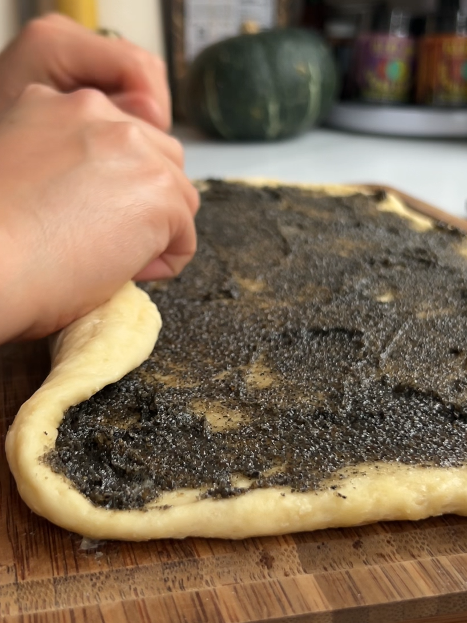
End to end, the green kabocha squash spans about 16cm.
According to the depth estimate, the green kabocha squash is 108cm from the camera.
